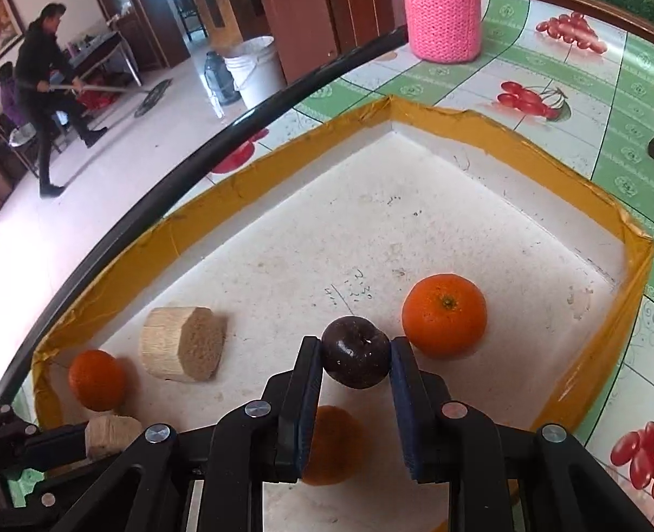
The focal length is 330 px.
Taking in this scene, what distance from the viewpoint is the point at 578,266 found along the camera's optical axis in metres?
0.138

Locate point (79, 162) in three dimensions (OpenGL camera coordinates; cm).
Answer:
(-214.1, 86.2, -217.8)

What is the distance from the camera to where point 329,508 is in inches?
4.38

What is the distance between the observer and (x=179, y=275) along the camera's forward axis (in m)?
0.189

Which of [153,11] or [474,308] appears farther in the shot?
[153,11]

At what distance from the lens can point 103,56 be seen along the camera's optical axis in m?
2.201

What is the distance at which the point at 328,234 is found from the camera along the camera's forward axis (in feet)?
0.605

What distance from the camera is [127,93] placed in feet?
9.144

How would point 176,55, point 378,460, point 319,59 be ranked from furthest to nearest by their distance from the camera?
point 176,55 > point 319,59 > point 378,460

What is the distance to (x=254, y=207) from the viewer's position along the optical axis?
194 mm

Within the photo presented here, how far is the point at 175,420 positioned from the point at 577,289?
0.215 meters

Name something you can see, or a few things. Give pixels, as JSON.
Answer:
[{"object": "tray", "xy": [641, 271]}]

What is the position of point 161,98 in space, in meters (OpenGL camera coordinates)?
(-1.436, 1.402, -2.333)

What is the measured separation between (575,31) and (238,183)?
1.389 feet

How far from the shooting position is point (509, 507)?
0.042 metres

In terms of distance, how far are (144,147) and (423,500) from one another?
2362mm

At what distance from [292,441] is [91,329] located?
169mm

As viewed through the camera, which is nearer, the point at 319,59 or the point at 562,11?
the point at 562,11
